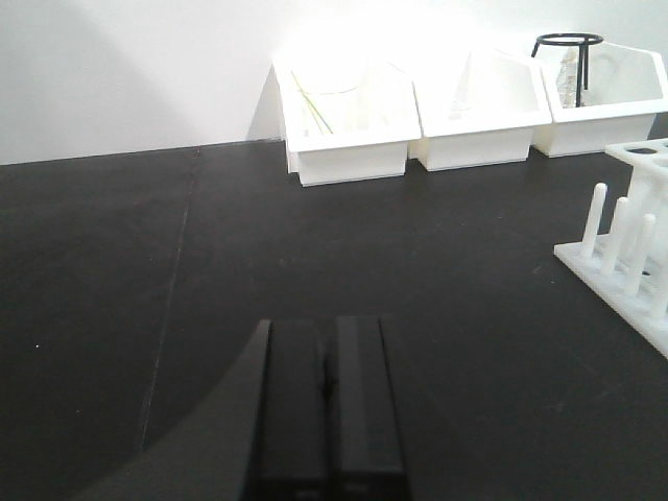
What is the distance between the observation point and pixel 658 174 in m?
0.366

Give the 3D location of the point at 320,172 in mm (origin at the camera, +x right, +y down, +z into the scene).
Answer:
(-1, -66, 619)

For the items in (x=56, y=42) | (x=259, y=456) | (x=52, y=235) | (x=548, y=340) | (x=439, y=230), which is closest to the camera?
(x=259, y=456)

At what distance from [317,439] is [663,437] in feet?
0.961

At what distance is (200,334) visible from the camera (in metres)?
0.392

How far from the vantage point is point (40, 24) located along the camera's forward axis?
697mm

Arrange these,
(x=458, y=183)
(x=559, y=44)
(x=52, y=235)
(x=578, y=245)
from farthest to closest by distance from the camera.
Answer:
(x=559, y=44) > (x=458, y=183) > (x=52, y=235) > (x=578, y=245)

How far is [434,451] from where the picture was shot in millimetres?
73

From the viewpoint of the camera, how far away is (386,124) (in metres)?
0.656

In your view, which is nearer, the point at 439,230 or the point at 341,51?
the point at 439,230

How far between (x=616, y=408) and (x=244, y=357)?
0.293 metres

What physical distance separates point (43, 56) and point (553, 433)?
2.476ft

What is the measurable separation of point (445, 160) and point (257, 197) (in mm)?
236

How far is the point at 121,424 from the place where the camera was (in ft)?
1.049

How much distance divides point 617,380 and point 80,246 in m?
0.484

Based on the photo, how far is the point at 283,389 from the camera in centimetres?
9.0

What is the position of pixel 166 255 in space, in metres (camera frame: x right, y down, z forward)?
(-0.152, 0.027, 0.503)

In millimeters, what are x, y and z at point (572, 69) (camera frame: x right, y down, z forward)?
(331, -209, 685)

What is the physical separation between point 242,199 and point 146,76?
0.283m

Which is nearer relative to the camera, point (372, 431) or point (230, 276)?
point (372, 431)

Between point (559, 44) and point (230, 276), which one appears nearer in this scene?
point (230, 276)

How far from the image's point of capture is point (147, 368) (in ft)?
1.189

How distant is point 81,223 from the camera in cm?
57.7
